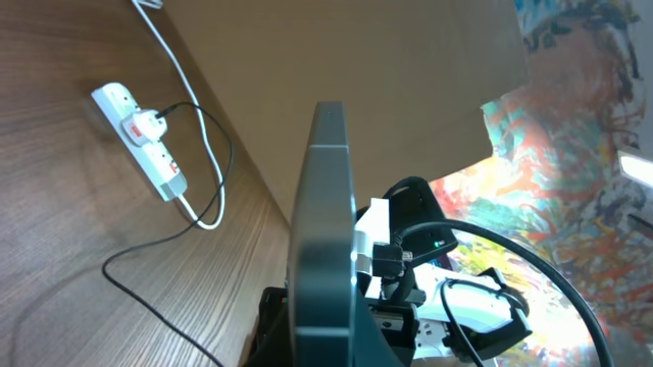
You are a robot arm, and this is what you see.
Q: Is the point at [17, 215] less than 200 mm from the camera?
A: no
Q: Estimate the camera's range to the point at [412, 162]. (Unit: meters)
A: approx. 0.974 m
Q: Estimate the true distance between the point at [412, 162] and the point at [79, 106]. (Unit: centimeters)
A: approx. 79.1 cm
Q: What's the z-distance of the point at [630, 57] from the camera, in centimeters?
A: approx. 196.9 cm
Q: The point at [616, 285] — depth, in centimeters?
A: approx. 269.6 cm
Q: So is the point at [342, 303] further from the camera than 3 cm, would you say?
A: yes
